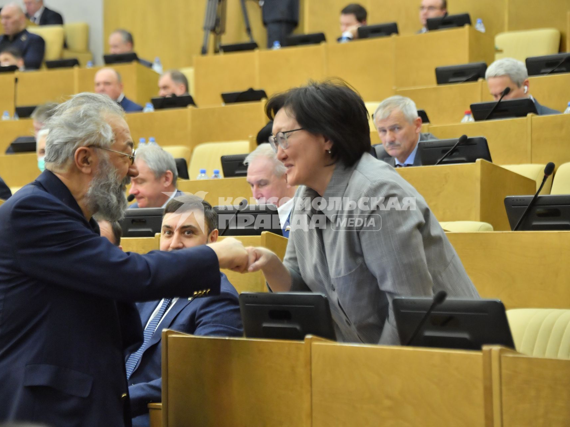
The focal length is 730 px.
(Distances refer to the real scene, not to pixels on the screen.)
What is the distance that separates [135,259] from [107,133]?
1.00 feet

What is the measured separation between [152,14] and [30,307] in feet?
24.9

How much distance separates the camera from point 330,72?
19.7 ft

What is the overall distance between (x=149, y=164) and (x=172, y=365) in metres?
2.19

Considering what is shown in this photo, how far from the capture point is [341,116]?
177cm

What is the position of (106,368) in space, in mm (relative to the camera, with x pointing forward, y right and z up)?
(1498, -367, -318)

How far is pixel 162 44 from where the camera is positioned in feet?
28.0

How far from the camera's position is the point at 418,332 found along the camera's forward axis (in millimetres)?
1466

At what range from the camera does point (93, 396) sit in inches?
57.7

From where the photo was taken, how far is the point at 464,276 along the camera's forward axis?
175cm

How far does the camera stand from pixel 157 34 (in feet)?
28.0

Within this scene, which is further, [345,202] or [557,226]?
[557,226]

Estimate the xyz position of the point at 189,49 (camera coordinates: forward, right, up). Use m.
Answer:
(8.51, -1.11, 1.92)

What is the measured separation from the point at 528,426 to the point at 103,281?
83 centimetres

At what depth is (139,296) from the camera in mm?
1439

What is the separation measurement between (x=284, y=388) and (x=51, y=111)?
841mm

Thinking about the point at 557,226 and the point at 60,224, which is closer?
the point at 60,224

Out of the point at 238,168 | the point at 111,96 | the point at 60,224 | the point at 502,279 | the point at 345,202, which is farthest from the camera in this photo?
the point at 111,96

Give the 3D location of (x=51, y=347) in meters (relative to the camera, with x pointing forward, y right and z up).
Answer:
(1.44, -0.46, -0.26)

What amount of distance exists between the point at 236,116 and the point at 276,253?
2.97 m

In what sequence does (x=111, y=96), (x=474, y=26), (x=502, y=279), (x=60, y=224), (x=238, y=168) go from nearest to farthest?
(x=60, y=224), (x=502, y=279), (x=238, y=168), (x=111, y=96), (x=474, y=26)

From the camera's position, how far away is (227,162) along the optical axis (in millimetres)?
4200

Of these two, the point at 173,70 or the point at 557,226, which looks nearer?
the point at 557,226
